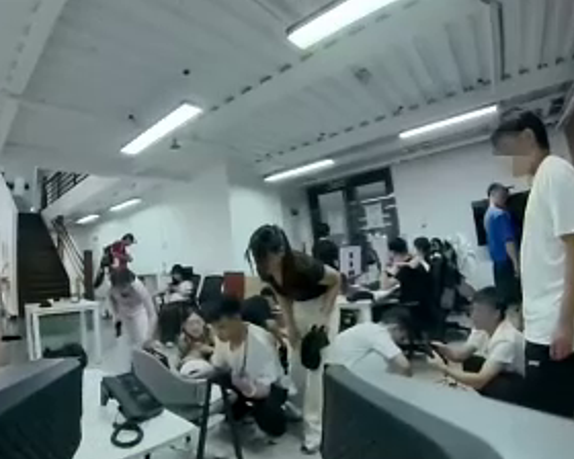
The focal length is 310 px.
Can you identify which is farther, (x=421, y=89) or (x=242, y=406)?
(x=421, y=89)

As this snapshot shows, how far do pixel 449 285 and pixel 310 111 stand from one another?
8.249ft

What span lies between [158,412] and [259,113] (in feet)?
11.326

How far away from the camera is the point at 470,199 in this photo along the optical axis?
5.002 m

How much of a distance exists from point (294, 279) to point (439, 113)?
11.417 ft

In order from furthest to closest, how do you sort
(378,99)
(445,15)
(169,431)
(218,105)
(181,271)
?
1. (181,271)
2. (378,99)
3. (218,105)
4. (445,15)
5. (169,431)

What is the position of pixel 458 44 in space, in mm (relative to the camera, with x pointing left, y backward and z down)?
(-1729, -2688, -1704)

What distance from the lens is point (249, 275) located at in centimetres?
478.3

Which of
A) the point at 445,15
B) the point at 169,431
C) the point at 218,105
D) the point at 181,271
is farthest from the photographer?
the point at 181,271

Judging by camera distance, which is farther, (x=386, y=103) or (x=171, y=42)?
(x=386, y=103)

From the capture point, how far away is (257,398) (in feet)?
5.394

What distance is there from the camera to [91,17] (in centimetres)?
154.2

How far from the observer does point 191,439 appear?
1758 mm

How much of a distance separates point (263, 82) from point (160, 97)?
1057 mm

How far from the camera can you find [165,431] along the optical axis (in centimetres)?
71.8

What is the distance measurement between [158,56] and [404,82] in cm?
266.6

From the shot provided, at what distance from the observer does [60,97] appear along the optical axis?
2.317 metres

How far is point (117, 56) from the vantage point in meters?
2.023

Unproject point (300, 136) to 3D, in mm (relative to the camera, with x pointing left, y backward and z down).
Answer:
(-230, -4592, -1378)

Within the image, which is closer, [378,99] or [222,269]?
[378,99]

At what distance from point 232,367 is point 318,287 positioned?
73.6cm

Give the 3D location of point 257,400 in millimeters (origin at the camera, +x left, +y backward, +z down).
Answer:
(130, -1688, 989)

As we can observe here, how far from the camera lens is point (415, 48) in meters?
2.710
